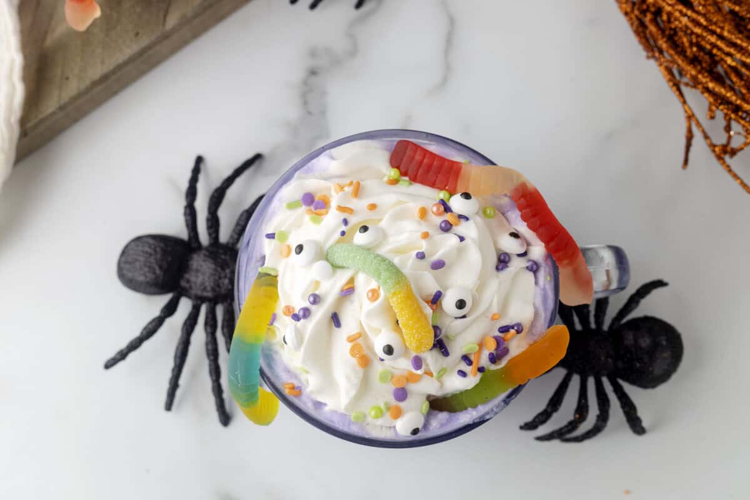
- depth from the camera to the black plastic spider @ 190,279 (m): 0.33
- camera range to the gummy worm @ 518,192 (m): 0.27
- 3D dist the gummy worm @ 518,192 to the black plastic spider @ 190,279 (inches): 5
